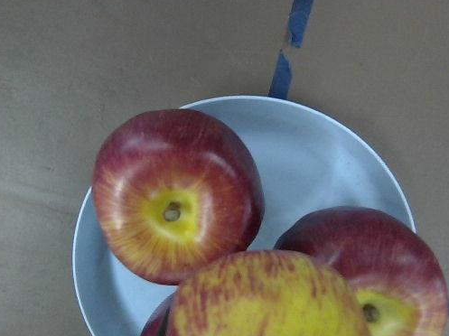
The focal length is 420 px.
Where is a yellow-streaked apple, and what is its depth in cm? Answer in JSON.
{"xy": [269, 322], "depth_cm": 10.8}
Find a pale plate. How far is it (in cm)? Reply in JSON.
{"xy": [331, 159], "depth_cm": 22.2}
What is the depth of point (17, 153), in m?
0.238
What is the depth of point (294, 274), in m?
0.122
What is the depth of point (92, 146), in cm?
23.6
